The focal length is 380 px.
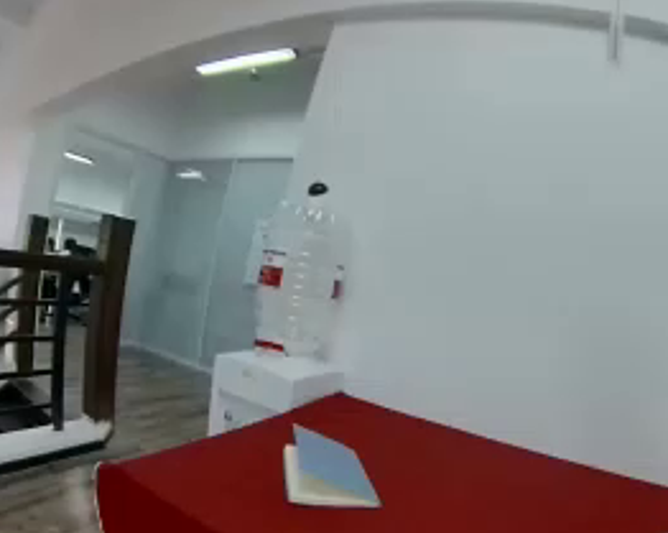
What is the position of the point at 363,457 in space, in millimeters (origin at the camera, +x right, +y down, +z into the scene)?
(50, 395, 735)

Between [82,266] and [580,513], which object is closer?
[580,513]

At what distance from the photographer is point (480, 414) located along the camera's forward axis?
1.004 meters

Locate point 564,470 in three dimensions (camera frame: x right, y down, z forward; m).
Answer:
(0.584, 0.506, 0.767)

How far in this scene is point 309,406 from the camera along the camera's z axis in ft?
3.391

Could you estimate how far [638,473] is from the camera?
739mm

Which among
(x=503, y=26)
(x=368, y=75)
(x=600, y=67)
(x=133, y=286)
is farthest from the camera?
(x=133, y=286)

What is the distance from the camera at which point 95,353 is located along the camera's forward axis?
6.906 ft

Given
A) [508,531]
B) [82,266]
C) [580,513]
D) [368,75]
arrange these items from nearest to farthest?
[508,531] → [580,513] → [368,75] → [82,266]

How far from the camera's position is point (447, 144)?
1.229m

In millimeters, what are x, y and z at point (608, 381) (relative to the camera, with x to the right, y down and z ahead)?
(744, 283, 846)

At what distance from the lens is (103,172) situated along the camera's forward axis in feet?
15.197

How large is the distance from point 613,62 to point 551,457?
4.163 ft

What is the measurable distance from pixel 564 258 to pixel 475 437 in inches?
22.93

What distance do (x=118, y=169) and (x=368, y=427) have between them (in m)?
4.990

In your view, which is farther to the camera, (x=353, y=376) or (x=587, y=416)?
(x=353, y=376)

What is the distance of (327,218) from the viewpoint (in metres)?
1.168

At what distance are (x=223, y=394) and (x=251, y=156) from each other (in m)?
3.787

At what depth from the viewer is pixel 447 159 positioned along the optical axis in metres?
1.216

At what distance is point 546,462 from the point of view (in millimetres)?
819

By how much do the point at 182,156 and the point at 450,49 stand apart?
4.432 meters

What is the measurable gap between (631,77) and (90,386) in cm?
289.8

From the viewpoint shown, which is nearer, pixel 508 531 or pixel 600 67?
pixel 508 531
